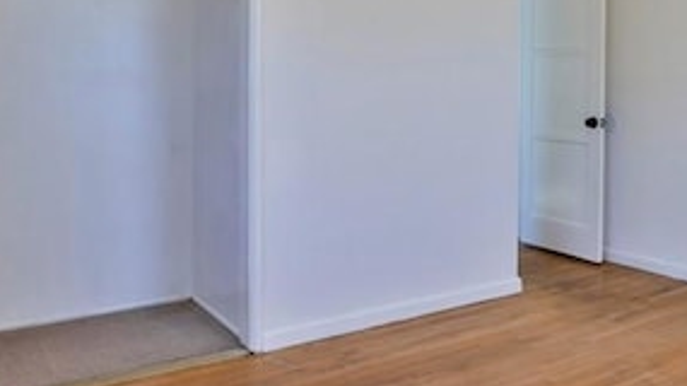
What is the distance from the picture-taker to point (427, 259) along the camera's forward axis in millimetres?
3977

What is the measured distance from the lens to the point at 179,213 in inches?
173

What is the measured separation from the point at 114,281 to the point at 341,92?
1.66 meters

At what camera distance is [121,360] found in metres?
3.53

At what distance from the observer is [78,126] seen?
4070mm

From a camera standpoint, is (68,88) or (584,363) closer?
(584,363)

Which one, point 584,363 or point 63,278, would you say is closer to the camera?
point 584,363

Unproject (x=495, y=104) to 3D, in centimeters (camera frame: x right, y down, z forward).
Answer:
(86, -49, 407)

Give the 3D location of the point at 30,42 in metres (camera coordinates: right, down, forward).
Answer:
(-1.52, -0.76, 3.89)

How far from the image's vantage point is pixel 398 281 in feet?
12.8

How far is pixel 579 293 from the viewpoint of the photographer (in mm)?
4232

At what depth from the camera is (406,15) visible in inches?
146

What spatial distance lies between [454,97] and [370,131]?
0.55 m

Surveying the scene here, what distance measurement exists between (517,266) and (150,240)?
2.10 metres

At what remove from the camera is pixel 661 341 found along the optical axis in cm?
340

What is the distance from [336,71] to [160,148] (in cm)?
123

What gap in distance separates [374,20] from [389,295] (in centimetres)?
140

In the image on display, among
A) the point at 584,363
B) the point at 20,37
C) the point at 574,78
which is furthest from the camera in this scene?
the point at 574,78

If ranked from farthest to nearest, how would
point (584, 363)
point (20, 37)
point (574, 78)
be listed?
point (574, 78) → point (20, 37) → point (584, 363)

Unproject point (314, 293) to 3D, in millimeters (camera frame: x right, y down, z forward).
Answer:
(-117, 464, 3668)

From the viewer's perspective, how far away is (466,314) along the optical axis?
12.9 feet

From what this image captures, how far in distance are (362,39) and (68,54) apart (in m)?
1.52

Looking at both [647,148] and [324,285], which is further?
[647,148]
